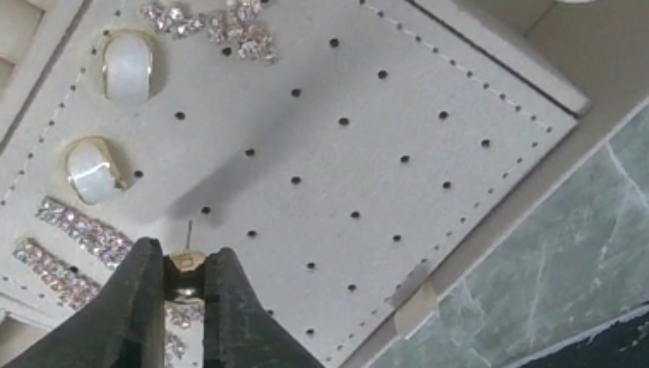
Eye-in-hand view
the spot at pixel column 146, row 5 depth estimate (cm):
12.8
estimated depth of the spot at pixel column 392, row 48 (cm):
14.3
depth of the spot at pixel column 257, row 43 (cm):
13.6
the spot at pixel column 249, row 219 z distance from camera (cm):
15.9
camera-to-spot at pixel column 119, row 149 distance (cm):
14.5
